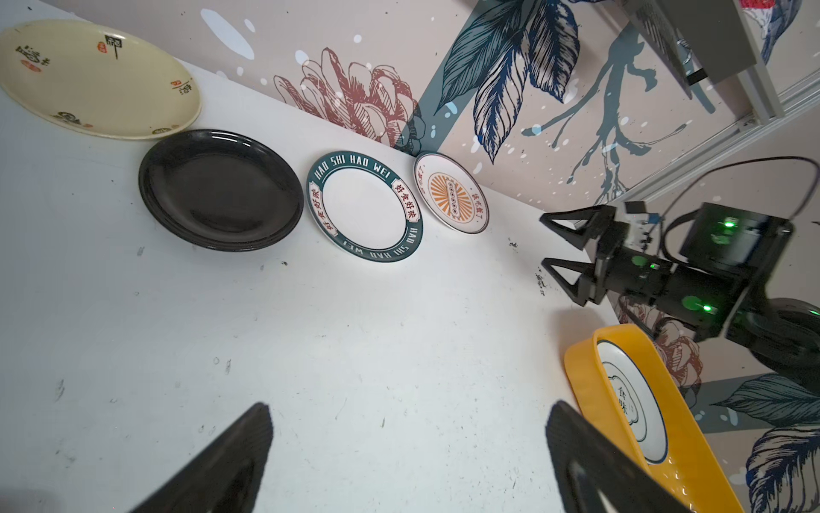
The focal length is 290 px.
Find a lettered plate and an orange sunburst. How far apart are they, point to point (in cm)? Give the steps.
Lettered plate: at (365, 212), depth ≈ 42.0 cm
Orange sunburst: at (454, 201), depth ≈ 55.4 cm
Offset in the image plane ≈ 15.4 cm
Depth offset = 55.4 − 42.0 = 13.4 cm
Total distance = √(offset in the image plane² + depth offset²) = √(15.4² + 13.4²) = 20.4 cm
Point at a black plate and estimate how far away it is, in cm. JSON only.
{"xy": [220, 189], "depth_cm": 30.9}
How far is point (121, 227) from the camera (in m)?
0.26
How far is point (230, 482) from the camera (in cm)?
7.4
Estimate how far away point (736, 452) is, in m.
0.56
